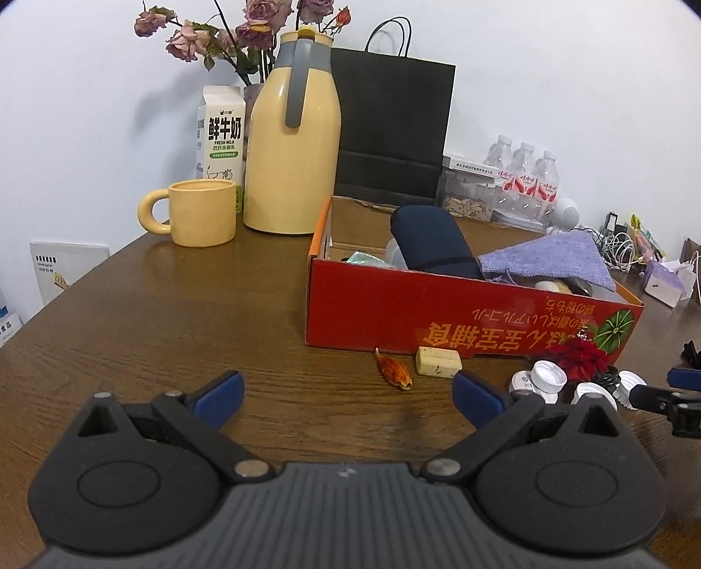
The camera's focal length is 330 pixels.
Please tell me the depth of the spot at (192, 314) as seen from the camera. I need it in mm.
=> 257 mm
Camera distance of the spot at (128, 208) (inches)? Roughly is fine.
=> 27 in
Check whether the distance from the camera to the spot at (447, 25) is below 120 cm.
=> Yes
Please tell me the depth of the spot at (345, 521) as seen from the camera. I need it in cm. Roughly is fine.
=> 5 cm
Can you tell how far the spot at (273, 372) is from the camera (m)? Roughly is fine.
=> 0.21 m
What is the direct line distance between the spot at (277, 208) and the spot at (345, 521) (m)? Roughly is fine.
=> 0.44 m
